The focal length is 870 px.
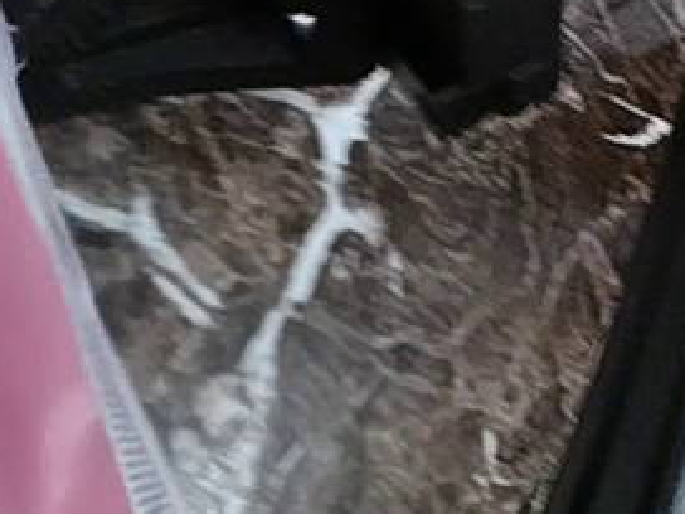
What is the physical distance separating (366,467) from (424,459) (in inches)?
0.74

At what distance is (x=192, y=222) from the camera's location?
0.630 ft

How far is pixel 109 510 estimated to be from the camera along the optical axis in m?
0.140

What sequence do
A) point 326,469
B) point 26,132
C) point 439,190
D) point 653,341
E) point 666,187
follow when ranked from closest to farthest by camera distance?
1. point 26,132
2. point 326,469
3. point 439,190
4. point 653,341
5. point 666,187

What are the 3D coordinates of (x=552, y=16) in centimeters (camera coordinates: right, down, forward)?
(3.8, -4.3, 14.8)

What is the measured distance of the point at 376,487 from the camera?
0.660 ft

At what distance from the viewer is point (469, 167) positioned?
0.257 m

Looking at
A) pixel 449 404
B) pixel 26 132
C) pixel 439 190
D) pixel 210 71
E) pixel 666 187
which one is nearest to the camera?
pixel 26 132

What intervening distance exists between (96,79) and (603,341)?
18.4 cm

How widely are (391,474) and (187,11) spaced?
117 mm

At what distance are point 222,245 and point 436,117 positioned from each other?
2.33 inches

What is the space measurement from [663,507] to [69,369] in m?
0.211

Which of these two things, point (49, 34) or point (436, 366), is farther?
point (436, 366)

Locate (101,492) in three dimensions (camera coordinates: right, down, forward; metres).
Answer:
(-0.041, 0.040, 0.140)

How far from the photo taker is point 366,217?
8.85 inches

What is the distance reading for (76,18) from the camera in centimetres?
15.0

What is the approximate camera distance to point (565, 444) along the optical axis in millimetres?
248

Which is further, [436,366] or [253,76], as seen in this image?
[436,366]

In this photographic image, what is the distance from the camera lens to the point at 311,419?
0.641ft

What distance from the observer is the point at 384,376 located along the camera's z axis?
21.3 cm

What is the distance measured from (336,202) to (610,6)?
7.87 inches

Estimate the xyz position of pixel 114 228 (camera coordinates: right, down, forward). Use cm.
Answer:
(-4.8, -0.7, 18.0)
